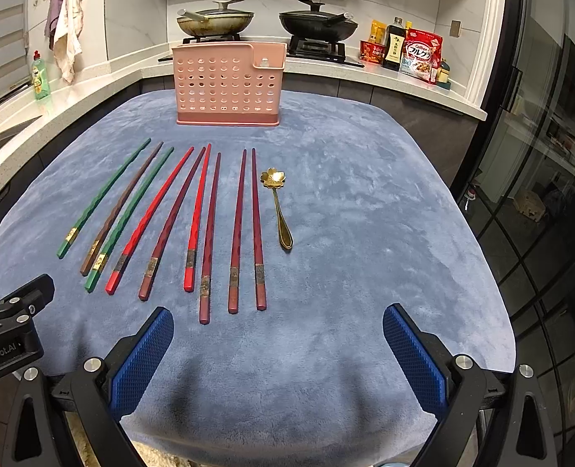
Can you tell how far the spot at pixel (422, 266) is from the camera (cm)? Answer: 23.4 centimeters
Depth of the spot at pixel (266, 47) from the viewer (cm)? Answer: 35.7 centimeters
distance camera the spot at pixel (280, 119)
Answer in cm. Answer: 44.2 centimeters
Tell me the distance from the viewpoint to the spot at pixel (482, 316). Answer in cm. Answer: 19.7 centimeters
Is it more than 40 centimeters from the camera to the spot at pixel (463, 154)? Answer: yep
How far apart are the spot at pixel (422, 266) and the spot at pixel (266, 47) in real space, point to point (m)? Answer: 0.408 meters
